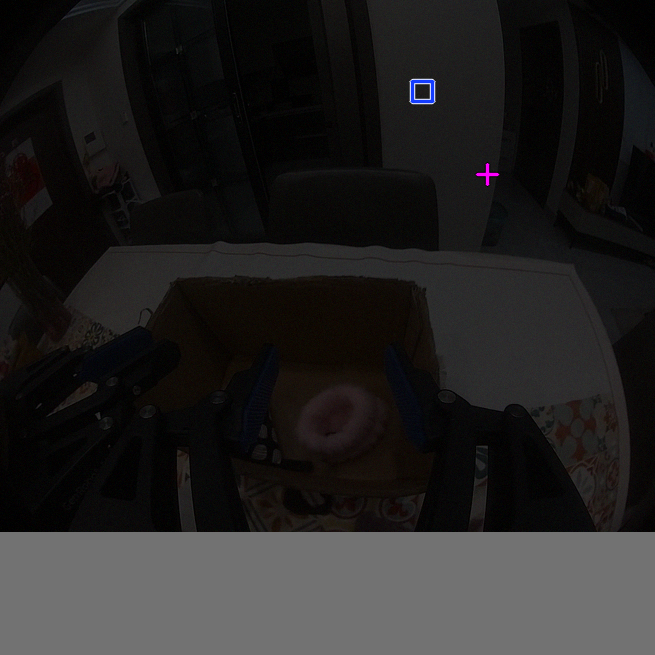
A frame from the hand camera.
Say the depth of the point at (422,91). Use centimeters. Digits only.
81.2
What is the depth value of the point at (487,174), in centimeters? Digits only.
99.6
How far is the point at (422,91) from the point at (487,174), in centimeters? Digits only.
51.2
